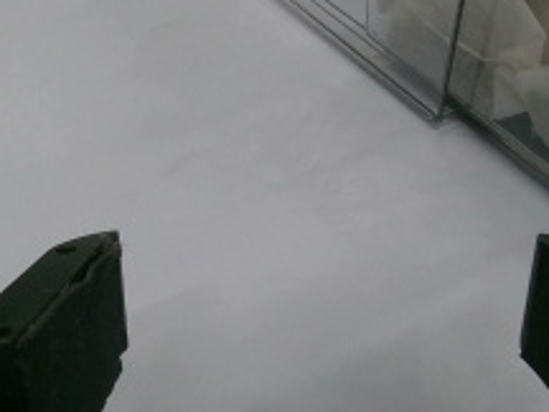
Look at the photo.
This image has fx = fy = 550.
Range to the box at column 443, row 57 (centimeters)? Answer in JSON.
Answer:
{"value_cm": 16.9}
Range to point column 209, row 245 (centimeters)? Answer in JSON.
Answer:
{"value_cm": 15.3}
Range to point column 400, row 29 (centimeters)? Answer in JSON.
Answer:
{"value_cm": 18.0}
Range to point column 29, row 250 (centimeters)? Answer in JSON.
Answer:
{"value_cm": 15.6}
